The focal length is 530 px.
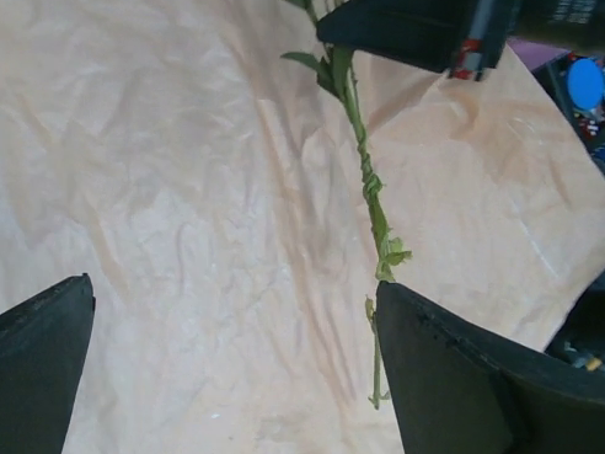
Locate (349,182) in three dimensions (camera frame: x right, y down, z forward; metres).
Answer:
(0.036, -0.035, 0.428)

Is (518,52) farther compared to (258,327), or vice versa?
(518,52)

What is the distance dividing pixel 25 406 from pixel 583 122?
582 millimetres

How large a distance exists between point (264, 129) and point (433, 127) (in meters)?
0.146

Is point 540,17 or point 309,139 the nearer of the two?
point 540,17

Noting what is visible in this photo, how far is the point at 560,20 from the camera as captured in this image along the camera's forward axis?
26.2cm

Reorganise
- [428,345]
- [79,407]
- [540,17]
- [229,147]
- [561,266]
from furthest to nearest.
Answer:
[561,266] > [229,147] > [79,407] > [540,17] > [428,345]

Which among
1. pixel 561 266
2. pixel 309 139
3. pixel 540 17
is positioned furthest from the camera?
pixel 561 266

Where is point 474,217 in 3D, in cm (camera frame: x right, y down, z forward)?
(14.7, -0.9, 48.1)

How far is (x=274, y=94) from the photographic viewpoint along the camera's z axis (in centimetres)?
39.0

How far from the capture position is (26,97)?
0.285 m

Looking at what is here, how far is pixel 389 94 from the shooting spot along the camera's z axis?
1.405 ft

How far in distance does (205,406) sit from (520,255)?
0.315 metres

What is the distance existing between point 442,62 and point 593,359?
42.9 cm

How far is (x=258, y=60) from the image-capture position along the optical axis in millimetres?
384

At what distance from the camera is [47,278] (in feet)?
0.928

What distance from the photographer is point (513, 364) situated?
0.087 meters

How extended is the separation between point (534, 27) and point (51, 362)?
0.263 m

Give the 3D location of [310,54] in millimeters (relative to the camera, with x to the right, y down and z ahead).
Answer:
(5, -126, 389)

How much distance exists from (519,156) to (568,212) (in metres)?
0.080

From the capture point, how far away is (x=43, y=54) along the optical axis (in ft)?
0.967

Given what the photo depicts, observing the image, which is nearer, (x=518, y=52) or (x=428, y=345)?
(x=428, y=345)

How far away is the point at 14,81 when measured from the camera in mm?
281
